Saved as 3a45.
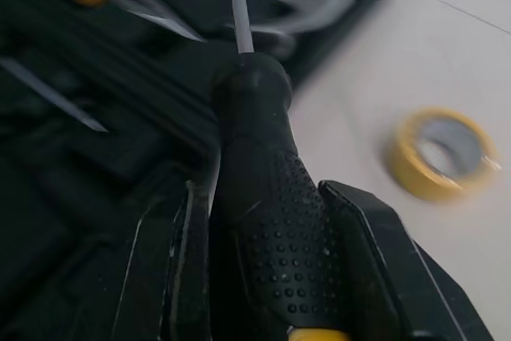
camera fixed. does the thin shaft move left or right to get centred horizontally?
right
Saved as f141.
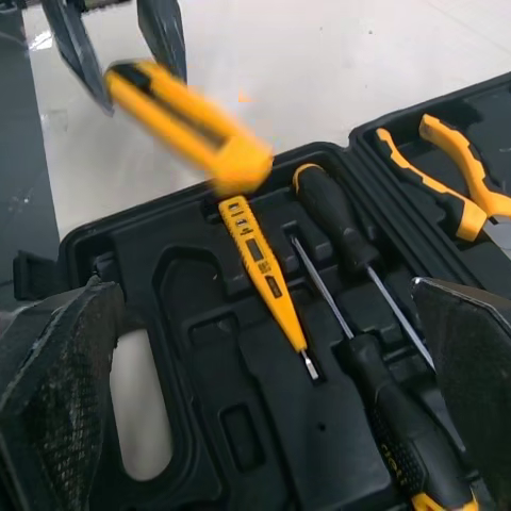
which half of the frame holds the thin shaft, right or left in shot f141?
right
